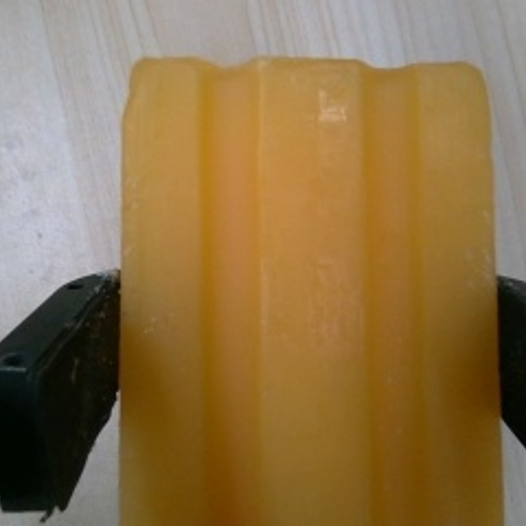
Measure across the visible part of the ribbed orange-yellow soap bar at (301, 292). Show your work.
Actual size ≈ 6.3 cm
Edge pixels: (123, 292), (494, 292)
Size in the image = 494 - 123 = 371 px
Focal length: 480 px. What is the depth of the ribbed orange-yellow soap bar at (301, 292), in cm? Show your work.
Distance = focal length × actual size / size in the image = 480 × 6.3 / 371 = 8.2 cm
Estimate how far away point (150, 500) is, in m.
0.078
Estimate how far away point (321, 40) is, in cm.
17.7
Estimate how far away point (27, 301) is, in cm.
16.9
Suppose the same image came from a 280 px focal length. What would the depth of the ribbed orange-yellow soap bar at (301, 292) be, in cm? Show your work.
Distance = focal length × actual size / size in the image = 280 × 6.3 / 371 = 4.8 cm
